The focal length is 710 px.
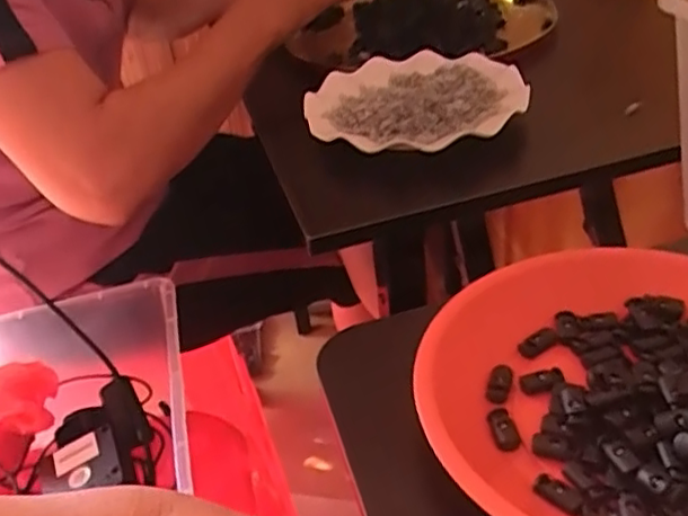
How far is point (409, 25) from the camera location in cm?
76.4

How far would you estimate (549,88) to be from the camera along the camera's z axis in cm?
75.5

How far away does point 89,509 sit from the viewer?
246 millimetres

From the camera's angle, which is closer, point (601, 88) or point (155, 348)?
point (601, 88)

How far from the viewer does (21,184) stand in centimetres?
67.1

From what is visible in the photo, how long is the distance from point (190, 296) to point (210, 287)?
0.088ft

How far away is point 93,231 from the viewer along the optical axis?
0.74 m

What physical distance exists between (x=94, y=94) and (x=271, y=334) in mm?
977

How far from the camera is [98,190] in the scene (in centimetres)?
56.3

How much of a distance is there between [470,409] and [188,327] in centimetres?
58.1

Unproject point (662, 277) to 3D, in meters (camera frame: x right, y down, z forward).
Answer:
(0.169, 0.010, 0.377)

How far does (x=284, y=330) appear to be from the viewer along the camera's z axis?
1.51 metres

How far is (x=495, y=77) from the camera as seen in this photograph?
60.5 centimetres

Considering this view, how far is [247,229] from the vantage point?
50.27 inches

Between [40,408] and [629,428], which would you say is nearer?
[629,428]

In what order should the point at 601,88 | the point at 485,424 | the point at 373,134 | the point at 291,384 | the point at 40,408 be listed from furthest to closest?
the point at 291,384 → the point at 601,88 → the point at 40,408 → the point at 373,134 → the point at 485,424

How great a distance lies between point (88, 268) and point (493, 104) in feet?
1.56

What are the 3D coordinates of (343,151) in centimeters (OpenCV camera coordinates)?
(0.0, -8.4, 55.9)

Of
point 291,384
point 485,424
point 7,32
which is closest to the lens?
point 485,424

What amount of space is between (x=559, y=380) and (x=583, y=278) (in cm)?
6.8

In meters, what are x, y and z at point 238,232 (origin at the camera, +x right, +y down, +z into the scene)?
(-0.188, -0.045, 1.267)

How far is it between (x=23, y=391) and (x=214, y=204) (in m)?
0.60

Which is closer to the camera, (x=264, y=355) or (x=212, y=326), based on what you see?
(x=212, y=326)
